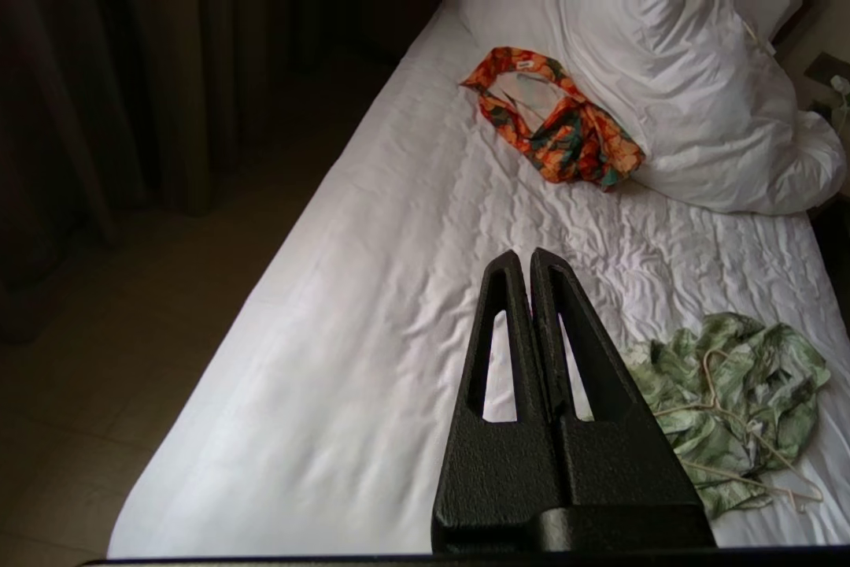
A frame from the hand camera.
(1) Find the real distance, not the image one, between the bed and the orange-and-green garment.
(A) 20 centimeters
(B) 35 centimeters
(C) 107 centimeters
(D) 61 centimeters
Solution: D
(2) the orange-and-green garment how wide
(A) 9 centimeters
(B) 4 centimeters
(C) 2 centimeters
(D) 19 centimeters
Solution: D
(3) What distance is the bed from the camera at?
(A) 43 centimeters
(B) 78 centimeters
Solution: B
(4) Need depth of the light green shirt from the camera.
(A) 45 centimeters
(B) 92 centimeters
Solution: B
